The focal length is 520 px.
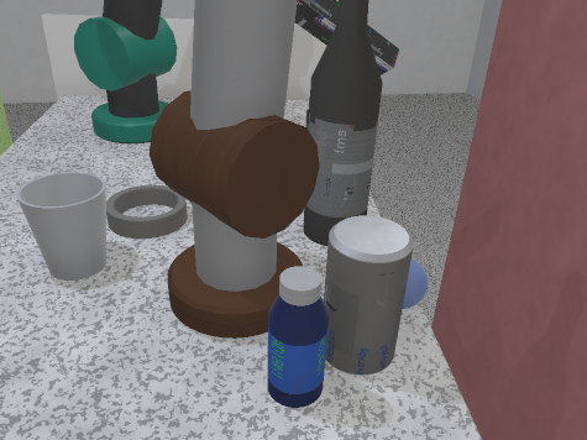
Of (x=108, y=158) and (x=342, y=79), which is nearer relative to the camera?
(x=342, y=79)

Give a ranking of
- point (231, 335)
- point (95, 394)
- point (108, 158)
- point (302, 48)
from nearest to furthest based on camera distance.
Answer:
point (95, 394) → point (231, 335) → point (108, 158) → point (302, 48)

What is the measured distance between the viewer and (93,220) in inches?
20.27

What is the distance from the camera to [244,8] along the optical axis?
0.36 m

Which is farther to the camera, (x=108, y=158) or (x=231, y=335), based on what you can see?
(x=108, y=158)

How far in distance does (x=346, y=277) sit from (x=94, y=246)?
27.9cm

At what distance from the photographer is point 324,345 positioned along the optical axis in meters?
0.39

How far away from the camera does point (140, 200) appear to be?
2.223 ft

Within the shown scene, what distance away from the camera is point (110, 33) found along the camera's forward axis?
78.1 cm

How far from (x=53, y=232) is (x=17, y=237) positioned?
0.14 meters

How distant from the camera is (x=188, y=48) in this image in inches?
41.15

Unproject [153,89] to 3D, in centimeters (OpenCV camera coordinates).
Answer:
(-23.0, -21.6, 87.3)

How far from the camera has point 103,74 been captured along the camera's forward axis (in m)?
0.82

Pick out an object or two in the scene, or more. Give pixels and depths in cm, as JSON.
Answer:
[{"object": "cup", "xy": [68, 226], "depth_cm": 50.0}, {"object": "can", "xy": [365, 292], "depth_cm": 38.9}, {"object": "bottle", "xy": [344, 110], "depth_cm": 52.9}]

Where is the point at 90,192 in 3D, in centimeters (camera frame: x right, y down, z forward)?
(-21.2, -2.9, 55.5)

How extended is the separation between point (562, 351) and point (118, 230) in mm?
733

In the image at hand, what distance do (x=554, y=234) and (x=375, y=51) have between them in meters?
0.46

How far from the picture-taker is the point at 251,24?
371 mm
